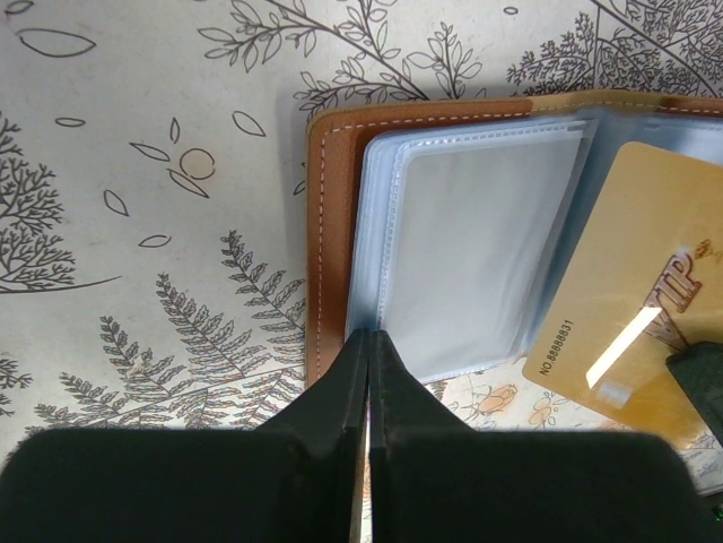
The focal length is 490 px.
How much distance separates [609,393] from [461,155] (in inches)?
3.51

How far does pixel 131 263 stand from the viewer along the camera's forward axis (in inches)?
4.53

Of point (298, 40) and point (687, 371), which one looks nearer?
point (298, 40)

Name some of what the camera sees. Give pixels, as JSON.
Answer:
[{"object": "clear sleeves", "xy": [462, 250]}]

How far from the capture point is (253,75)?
10.1 centimetres

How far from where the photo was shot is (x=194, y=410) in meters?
0.149

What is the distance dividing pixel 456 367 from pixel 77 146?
5.10 inches

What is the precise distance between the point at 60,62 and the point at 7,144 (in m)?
0.019

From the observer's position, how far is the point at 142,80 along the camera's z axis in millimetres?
95

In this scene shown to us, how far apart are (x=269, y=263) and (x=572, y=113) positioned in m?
0.088

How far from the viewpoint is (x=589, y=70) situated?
129 millimetres

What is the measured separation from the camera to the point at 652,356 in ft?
0.441

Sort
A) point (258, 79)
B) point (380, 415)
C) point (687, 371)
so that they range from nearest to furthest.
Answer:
point (380, 415) < point (258, 79) < point (687, 371)

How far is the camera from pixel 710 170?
10.7 cm

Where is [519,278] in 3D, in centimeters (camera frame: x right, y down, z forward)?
(5.0, 0.2, 15.2)

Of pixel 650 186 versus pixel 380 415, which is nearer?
pixel 380 415

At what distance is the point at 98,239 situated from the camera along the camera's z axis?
0.358ft

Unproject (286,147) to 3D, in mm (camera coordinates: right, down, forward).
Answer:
(-17, -28, 112)
